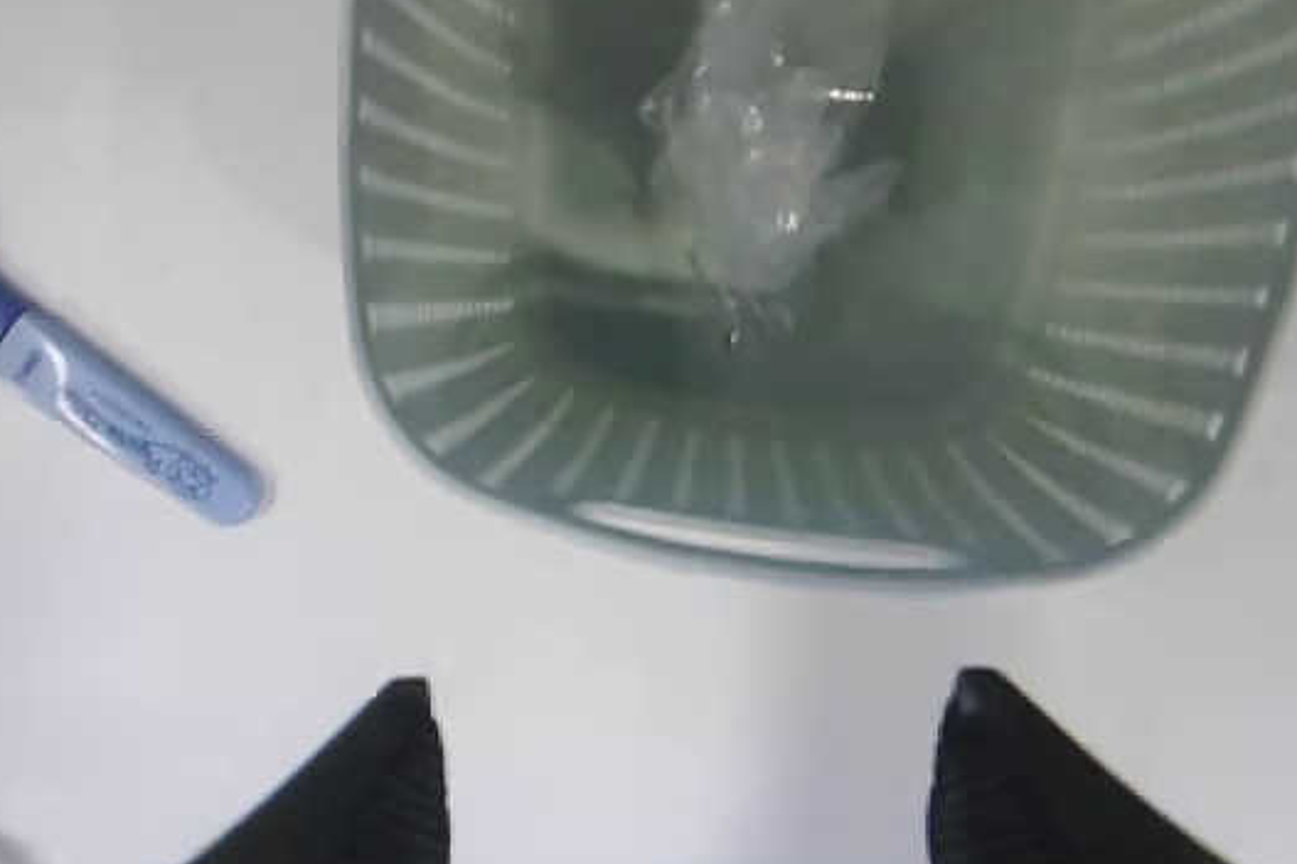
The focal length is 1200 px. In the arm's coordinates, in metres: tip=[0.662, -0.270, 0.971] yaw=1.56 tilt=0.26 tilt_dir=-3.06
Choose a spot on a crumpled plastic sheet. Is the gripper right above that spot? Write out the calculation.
Crumpled plastic sheet: at (751, 144)
Going straight down, the gripper lands at: (688, 487)
Error right in the image ≈ 0.015 m
Error up in the image ≈ 0.069 m
Image right, in the arm's axes = (cos(yaw), sin(yaw)) = (cos(1.56), sin(1.56)) = (0.011, 1.000)
Image up, in the arm's axes = (-sin(yaw), cos(yaw)) = (-1.000, 0.011)
Move = error right · image right + error up · image up = 0.015 · (0.011, 1.000) + 0.069 · (-1.000, 0.011) = (-0.069, 0.016) m
Goal = tip + move = (0.662, -0.270) + (-0.069, 0.016) = (0.593, -0.254) m
Length of the move = √((-0.069)² + 0.016²) = 0.071 m
Lined up (within 0.02 m)? 0.071 ≥ 0.02, so no
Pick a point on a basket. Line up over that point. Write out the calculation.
Basket: at (643, 513)
Going straight down, the gripper lands at: (688, 487)
Error right in the image ≈ -0.008 m
Error up in the image ≈ -0.002 m
Image right, in the arm's axes = (cos(yaw), sin(yaw)) = (cos(1.56), sin(1.56)) = (0.011, 1.000)
Image up, in the arm's axes = (-sin(yaw), cos(yaw)) = (-1.000, 0.011)
Move = error right · image right + error up · image up = -0.008 · (0.011, 1.000) + (-0.002) · (-1.000, 0.011) = (0.002, -0.008) m
Goal = tip + move = (0.662, -0.270) + (0.002, -0.008) = (0.664, -0.278) m
Length of the move = √(0.002² + (-0.008)²) = 0.008 m
Lined up before the move (within 0.02 m)? 0.008 < 0.02, so yes
